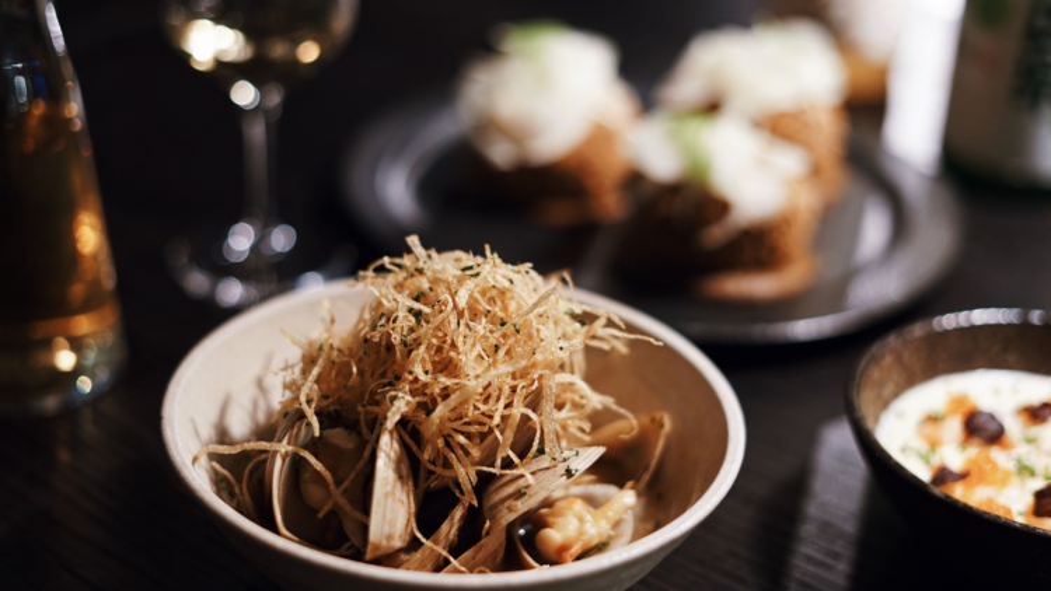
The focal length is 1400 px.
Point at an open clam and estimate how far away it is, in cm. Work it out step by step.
Position in the image: (521, 500)
Edges: (444, 572), (601, 447)
Size in the image = sqrt((601 - 444)^2 + (572 - 447)^2) = 201 px
Actual size ≈ 5.0 cm
Depth = focal length * actual size / size in the image = 1400 * 5.0 / 201 = 34.8 cm
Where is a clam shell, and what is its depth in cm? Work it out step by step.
Position in the image: (390, 497)
Edges: (386, 553), (388, 422)
Size in the image = sqrt((388 - 386)^2 + (553 - 422)^2) = 131 px
Actual size ≈ 3.2 cm
Depth = focal length * actual size / size in the image = 1400 * 3.2 / 131 = 34.2 cm
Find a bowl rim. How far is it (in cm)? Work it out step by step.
Position in the image: (460, 581)
Edges: (166, 451), (737, 472)
Size in the image = sqrt((737 - 166)^2 + (472 - 451)^2) = 571 px
Actual size ≈ 13.7 cm
Depth = focal length * actual size / size in the image = 1400 * 13.7 / 571 = 33.6 cm
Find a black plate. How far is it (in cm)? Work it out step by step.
Position in the image: (851, 237)
Edges: (342, 182), (943, 270)
Size in the image = sqrt((943 - 342)^2 + (270 - 182)^2) = 607 px
Actual size ≈ 26.6 cm
Depth = focal length * actual size / size in the image = 1400 * 26.6 / 607 = 61.4 cm
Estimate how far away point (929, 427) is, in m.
0.405
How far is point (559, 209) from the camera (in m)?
0.662
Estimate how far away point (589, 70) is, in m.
0.681
